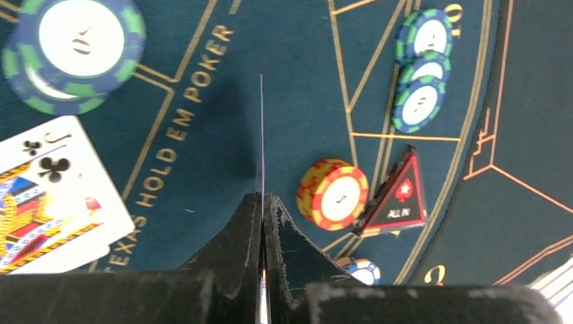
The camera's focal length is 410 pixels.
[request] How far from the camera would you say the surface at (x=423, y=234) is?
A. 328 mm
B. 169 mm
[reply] A.
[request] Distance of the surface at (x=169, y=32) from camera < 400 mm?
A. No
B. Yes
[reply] B.
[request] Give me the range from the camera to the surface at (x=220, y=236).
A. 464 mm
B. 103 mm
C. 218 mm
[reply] B.
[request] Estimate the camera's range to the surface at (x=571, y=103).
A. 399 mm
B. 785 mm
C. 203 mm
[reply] A.
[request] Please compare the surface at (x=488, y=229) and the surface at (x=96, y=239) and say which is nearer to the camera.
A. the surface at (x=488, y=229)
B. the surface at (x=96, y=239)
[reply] B.
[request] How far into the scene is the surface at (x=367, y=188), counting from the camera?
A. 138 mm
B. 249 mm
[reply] B.
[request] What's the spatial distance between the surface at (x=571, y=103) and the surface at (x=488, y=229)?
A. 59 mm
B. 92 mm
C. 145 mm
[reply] C.
